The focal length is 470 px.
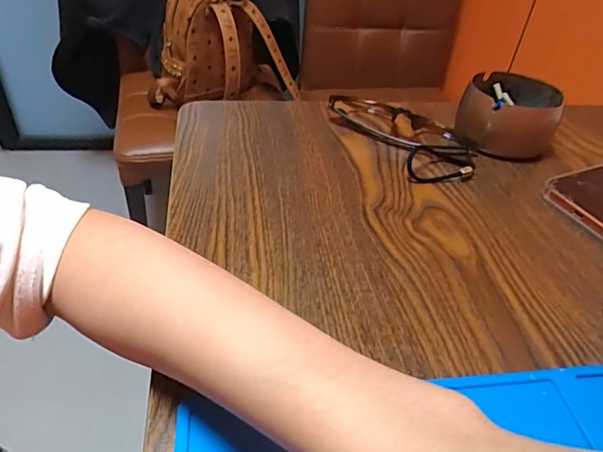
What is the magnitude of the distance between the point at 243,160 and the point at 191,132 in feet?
0.213

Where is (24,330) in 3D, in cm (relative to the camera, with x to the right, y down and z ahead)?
(-14.4, 5.4, 24.2)

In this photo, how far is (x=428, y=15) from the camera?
3.922 ft

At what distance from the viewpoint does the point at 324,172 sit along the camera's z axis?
381mm

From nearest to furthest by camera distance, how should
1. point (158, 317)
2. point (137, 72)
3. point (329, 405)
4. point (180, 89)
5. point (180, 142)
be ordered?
point (329, 405) < point (158, 317) < point (180, 142) < point (180, 89) < point (137, 72)

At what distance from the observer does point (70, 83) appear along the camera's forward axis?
139.3cm

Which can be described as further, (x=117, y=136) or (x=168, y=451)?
(x=117, y=136)

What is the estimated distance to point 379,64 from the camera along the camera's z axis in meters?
1.360

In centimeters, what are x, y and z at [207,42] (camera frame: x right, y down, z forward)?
(-21.2, -41.3, 104.9)

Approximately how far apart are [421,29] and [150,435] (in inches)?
49.67

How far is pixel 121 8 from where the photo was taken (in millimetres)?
1068

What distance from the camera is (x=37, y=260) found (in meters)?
0.228

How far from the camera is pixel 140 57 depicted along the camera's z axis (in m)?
1.251

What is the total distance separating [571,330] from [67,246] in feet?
0.925

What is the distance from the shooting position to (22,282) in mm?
225

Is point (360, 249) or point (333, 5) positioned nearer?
point (360, 249)

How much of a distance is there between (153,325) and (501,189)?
301 millimetres

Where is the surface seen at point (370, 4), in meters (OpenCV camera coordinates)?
(0.174, -0.563, 1.184)

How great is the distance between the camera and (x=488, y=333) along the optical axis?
0.265 m

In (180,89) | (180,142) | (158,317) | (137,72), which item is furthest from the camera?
(137,72)

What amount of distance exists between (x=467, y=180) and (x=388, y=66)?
108.1 centimetres

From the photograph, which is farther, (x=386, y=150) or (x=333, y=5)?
(x=333, y=5)
